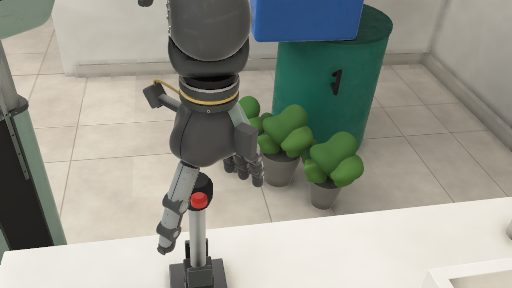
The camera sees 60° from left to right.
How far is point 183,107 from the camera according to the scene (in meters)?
0.448

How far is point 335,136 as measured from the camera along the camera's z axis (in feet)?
6.650

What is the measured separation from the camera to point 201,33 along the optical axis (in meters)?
0.371

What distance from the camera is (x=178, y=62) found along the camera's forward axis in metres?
0.410

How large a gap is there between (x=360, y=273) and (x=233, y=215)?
1.384 metres

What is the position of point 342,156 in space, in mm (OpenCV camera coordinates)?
(381, 55, 1970)

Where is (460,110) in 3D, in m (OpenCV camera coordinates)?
(1.376, -0.225, 3.009)

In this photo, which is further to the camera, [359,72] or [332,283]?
[359,72]

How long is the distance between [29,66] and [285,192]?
2076 millimetres

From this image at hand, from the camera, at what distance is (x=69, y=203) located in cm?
211.9

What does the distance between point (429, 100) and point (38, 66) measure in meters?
2.727

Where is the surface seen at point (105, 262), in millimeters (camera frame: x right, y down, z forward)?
(-256, 201, 760)

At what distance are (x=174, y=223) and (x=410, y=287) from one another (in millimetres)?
476

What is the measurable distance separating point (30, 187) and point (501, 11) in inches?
108.73

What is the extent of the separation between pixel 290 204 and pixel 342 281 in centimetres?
144.7

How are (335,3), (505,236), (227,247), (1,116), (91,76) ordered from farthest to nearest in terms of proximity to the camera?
(91,76) → (335,3) → (1,116) → (505,236) → (227,247)

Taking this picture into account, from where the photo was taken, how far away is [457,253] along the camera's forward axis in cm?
82.4

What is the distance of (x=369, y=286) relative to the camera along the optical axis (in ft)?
2.478

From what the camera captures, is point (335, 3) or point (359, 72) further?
point (359, 72)

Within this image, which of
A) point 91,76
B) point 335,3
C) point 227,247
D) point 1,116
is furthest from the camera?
point 91,76

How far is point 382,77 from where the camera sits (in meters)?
3.310

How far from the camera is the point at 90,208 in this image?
2102 millimetres

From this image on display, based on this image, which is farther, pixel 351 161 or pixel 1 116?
pixel 351 161
